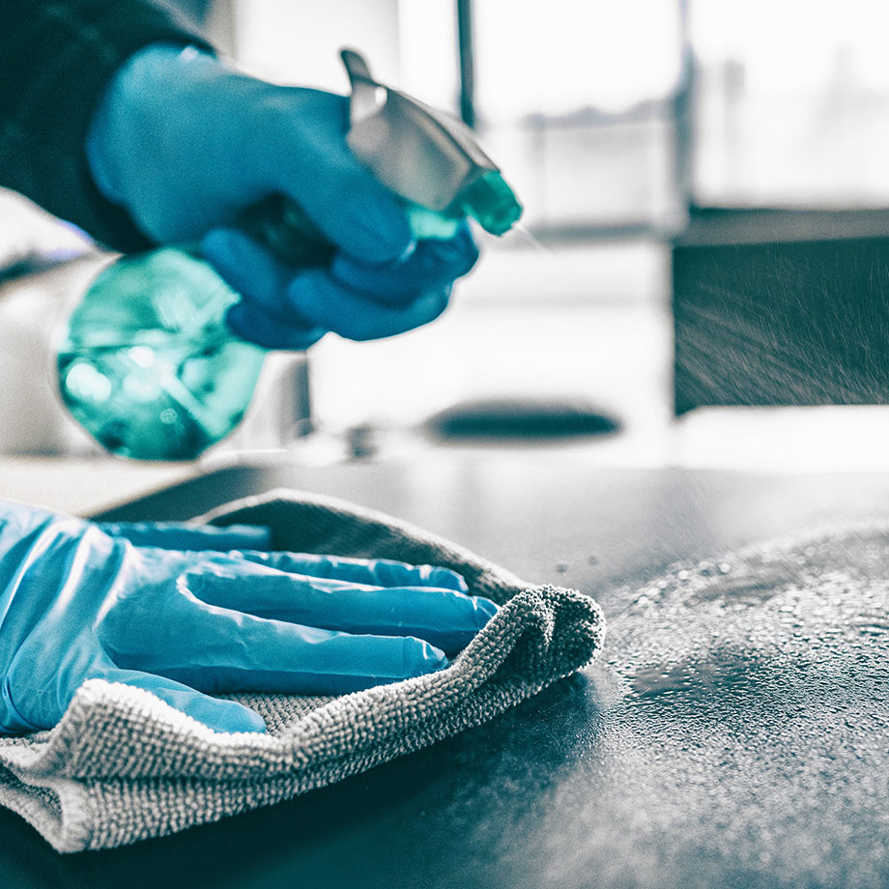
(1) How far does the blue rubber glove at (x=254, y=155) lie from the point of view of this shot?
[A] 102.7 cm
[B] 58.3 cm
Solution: B
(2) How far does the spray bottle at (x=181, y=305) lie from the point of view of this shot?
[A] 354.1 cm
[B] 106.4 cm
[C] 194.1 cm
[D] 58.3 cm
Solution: D
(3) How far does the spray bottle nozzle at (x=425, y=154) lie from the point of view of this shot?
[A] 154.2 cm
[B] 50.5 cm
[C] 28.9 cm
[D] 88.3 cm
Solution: B
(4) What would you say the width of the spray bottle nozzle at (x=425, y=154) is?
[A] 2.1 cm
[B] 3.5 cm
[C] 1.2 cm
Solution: B
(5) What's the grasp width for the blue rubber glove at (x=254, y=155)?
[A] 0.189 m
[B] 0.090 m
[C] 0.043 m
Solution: B
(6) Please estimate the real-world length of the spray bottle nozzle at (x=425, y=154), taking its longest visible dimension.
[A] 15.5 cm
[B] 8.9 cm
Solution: B
